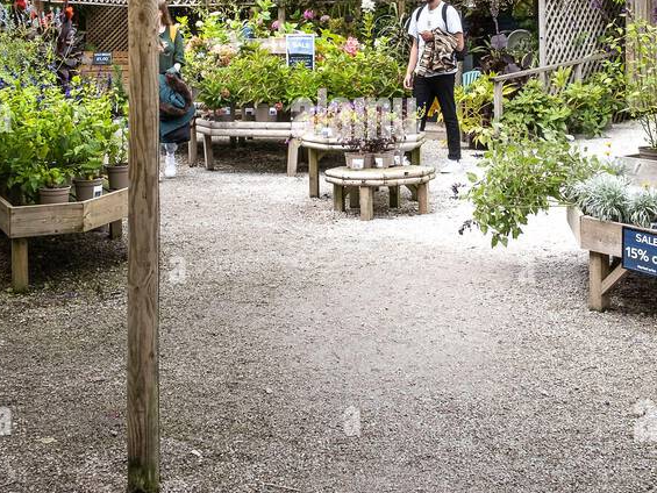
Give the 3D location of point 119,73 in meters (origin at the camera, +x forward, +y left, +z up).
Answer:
(14.66, 3.14, 2.60)

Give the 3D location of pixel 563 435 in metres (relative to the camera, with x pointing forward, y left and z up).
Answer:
(3.97, -0.94, -0.75)

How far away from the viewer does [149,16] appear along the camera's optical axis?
11.1 feet

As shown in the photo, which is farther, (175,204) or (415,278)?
(175,204)

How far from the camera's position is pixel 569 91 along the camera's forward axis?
11835mm

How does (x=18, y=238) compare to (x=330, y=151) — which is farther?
(x=330, y=151)

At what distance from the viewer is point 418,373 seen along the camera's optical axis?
472 cm

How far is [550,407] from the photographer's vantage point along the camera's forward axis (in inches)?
168

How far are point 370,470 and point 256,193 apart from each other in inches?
252

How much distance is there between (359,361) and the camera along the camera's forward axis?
16.2 feet

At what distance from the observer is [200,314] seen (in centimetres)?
578

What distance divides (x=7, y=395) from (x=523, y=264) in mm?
3566

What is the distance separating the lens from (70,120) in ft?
21.8

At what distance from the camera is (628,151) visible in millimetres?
10914

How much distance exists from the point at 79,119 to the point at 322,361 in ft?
9.27

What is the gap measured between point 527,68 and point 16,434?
12053 millimetres

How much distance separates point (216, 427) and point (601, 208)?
2680mm

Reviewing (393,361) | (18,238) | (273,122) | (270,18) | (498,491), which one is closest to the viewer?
(498,491)

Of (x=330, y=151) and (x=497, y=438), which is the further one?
(x=330, y=151)

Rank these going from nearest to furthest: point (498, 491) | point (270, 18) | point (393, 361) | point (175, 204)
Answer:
point (498, 491) → point (393, 361) → point (175, 204) → point (270, 18)

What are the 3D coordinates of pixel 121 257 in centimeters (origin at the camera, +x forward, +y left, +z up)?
(721, 150, -7)

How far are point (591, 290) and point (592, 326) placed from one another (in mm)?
365

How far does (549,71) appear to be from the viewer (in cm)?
1398
